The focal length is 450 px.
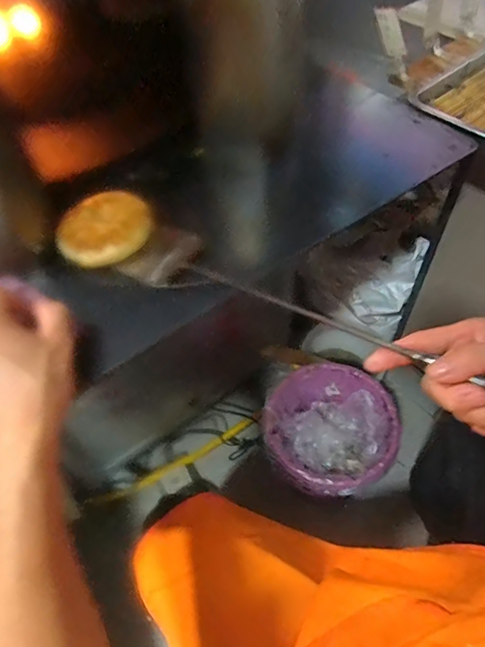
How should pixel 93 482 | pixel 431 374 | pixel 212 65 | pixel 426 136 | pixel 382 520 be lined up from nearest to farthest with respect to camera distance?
pixel 431 374 → pixel 426 136 → pixel 212 65 → pixel 93 482 → pixel 382 520

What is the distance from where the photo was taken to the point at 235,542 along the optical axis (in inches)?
20.07

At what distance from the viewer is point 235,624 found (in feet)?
1.465

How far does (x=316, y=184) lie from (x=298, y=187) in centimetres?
4.4

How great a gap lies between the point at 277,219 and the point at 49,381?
2.719 ft

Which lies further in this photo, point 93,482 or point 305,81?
point 93,482

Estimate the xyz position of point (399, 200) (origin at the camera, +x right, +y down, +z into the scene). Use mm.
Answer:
(324, -254, 933)

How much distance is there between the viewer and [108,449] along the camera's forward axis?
1.048m

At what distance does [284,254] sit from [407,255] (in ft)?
0.952

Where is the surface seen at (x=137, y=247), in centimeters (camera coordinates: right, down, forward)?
(-10.4, -7.5, 44.7)

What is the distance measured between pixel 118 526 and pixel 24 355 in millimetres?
791

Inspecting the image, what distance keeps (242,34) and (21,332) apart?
0.735 meters

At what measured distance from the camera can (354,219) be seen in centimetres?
101.2

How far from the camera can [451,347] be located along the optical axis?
0.340 m

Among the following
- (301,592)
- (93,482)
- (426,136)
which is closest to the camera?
(301,592)

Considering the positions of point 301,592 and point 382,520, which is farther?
point 382,520

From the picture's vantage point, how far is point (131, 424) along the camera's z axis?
1.090 meters

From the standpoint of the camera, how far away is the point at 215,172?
3.412 feet

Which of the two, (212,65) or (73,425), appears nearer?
(212,65)

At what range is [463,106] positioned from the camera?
0.689 m

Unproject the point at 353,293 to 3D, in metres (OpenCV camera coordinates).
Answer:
(0.268, -0.072, 1.095)

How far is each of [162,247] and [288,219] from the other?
26.02 inches

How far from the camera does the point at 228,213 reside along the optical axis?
1101mm
